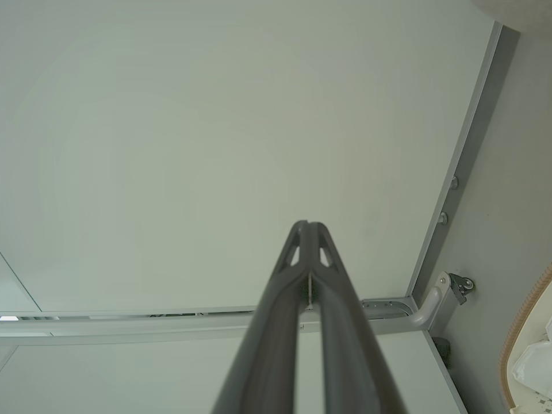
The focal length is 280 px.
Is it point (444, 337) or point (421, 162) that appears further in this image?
point (444, 337)

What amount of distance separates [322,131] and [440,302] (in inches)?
21.08

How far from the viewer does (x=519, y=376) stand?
38.2 cm

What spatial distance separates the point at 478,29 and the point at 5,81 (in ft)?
2.953

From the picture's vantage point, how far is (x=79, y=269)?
796mm

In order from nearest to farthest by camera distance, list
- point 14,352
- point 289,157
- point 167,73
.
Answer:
1. point 167,73
2. point 289,157
3. point 14,352

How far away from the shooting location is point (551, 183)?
17.76 inches

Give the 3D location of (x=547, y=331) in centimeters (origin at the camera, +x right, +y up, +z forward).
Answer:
(38.5, -17.8, 35.7)

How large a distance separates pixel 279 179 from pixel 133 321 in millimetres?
573

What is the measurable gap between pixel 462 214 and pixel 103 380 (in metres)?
0.975

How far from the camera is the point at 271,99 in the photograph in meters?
0.571

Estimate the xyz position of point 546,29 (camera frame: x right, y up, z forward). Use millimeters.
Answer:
(226, 149, 206)

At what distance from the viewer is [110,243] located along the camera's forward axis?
2.460 ft

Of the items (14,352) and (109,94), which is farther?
(14,352)

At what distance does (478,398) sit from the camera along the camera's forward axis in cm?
64.5

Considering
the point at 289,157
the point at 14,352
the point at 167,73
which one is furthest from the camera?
the point at 14,352

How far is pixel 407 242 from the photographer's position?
0.768 metres

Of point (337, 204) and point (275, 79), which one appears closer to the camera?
point (275, 79)

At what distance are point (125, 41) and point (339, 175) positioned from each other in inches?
19.70

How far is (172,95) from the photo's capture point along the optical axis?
569 millimetres

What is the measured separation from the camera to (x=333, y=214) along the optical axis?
2.356ft

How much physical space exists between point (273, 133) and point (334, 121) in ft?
0.432

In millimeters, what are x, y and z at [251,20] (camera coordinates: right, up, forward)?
(-43, 332, 501)
